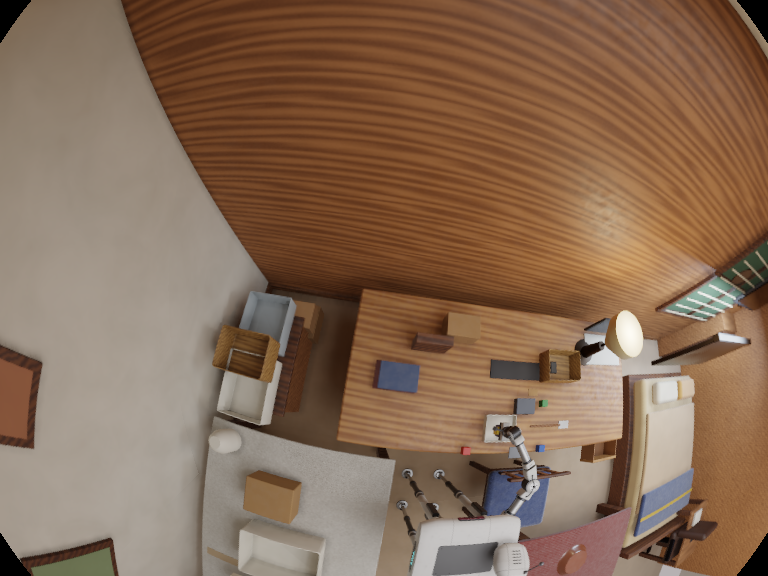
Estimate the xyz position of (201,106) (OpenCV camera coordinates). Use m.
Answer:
(-0.821, -0.816, 0.849)

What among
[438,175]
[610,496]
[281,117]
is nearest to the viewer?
[281,117]

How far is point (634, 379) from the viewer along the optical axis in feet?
6.79

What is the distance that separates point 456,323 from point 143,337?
70.78 inches

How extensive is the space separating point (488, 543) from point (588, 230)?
169.3 centimetres

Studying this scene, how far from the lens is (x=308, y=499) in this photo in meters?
1.31

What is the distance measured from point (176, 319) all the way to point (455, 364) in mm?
1760

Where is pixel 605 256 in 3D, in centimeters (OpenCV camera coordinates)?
(145.8, -20.7, 138.7)

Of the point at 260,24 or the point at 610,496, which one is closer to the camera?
the point at 260,24

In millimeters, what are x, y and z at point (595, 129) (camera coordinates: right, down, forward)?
(826, -619, 718)

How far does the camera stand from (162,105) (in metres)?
0.80

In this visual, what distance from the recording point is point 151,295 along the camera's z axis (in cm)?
106.0

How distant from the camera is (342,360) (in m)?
2.40

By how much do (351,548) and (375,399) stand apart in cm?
106.5

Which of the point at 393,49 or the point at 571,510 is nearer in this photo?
the point at 393,49

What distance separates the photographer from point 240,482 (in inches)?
51.58

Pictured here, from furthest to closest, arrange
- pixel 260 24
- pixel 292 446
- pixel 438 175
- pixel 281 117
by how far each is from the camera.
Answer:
1. pixel 292 446
2. pixel 438 175
3. pixel 281 117
4. pixel 260 24

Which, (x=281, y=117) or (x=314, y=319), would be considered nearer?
(x=281, y=117)

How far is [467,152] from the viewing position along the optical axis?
1005 millimetres

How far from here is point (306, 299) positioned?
262.6cm

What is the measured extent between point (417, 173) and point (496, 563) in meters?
1.79

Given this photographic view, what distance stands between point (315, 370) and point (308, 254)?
1.06 metres

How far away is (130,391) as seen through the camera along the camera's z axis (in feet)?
2.92
